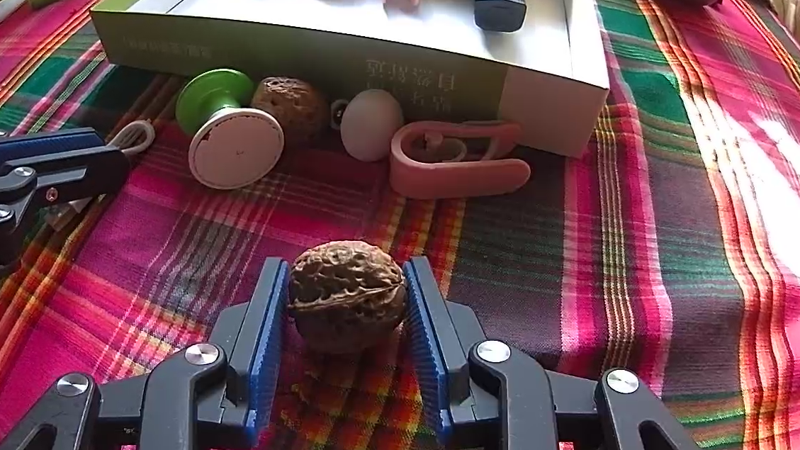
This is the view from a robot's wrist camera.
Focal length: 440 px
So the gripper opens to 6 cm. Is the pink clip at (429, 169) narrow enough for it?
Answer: Yes.
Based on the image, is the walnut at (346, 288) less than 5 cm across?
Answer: Yes.
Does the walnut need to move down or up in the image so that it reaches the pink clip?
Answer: Up.
